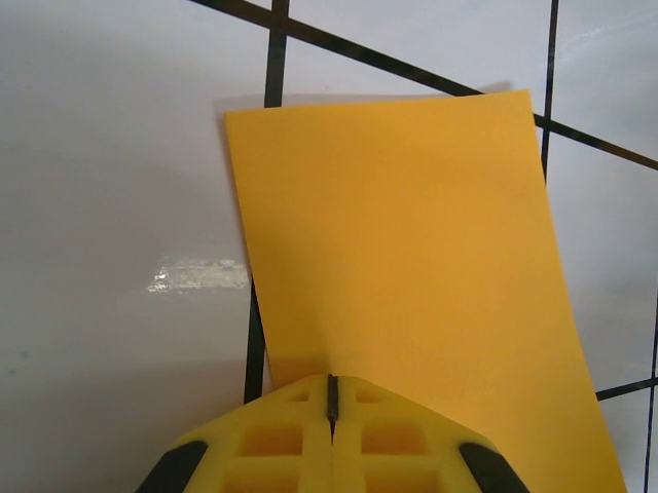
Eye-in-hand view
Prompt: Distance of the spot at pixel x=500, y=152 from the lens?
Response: Approximately 12.2 cm

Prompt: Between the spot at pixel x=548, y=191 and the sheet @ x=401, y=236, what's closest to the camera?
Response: The sheet @ x=401, y=236

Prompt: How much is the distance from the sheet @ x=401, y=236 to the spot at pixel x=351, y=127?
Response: Approximately 3.0 cm

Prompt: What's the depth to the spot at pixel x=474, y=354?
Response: Approximately 11.9 cm

